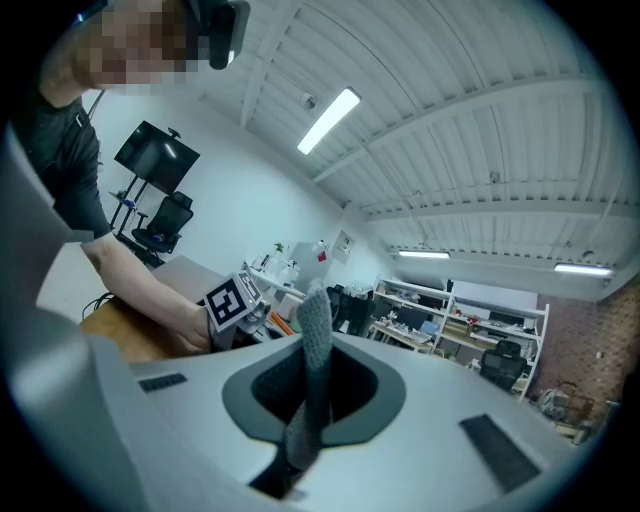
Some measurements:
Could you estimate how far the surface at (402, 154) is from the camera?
177 cm
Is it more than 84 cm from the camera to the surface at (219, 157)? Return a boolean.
true
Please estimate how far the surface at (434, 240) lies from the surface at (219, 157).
470 cm
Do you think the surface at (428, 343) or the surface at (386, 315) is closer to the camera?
the surface at (428, 343)
